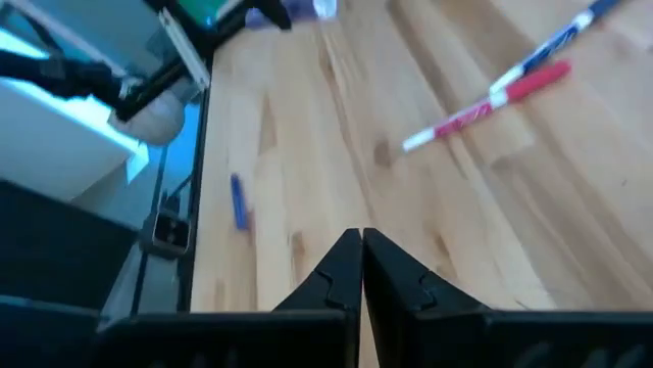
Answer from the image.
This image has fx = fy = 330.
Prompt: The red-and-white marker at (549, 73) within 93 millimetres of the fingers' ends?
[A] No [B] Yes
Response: A

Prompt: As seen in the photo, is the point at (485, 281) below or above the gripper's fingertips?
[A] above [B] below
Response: B

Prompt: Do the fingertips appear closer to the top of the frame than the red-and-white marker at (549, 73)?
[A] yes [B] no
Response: B

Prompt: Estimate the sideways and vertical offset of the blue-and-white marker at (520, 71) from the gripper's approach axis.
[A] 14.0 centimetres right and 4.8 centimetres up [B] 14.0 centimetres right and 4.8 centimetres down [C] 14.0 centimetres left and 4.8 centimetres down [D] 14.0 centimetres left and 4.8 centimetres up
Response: A

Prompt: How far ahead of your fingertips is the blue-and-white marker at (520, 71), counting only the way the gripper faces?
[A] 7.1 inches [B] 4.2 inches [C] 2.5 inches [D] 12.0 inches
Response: A

